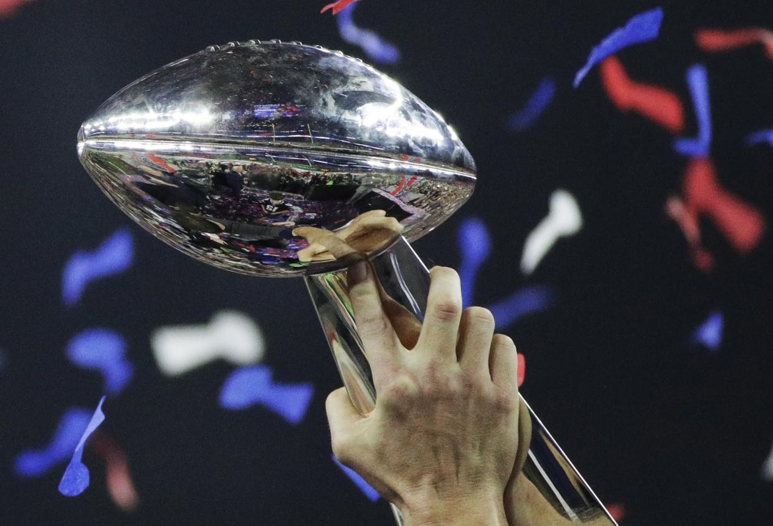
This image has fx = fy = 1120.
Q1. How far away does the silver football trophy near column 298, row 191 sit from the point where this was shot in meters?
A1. 0.729

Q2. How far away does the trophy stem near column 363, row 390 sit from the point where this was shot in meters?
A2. 0.822

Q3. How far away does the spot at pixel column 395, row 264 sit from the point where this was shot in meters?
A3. 0.813

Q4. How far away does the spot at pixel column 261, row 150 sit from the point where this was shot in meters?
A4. 0.726

